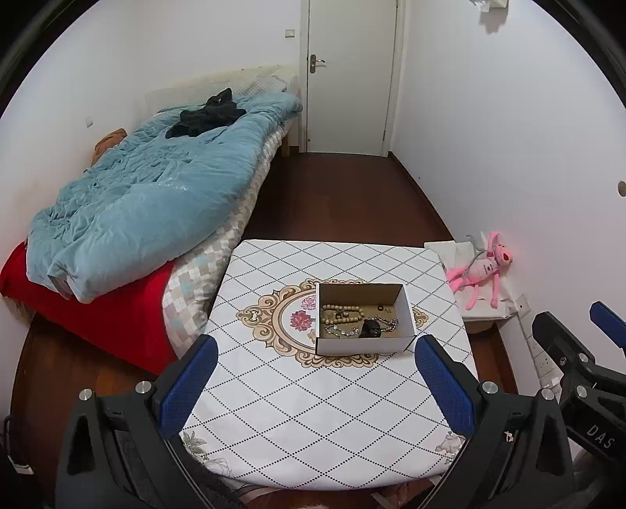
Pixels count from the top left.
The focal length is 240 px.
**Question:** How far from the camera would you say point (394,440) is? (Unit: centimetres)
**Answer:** 31.2 cm

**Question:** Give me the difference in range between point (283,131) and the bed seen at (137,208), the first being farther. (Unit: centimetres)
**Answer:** 105.8 cm

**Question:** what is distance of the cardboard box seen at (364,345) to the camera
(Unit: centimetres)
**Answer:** 39.9 cm

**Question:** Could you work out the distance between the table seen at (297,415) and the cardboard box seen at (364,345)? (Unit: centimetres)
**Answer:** 16.9 cm

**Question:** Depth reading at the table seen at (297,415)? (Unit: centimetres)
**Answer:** 34.7 cm

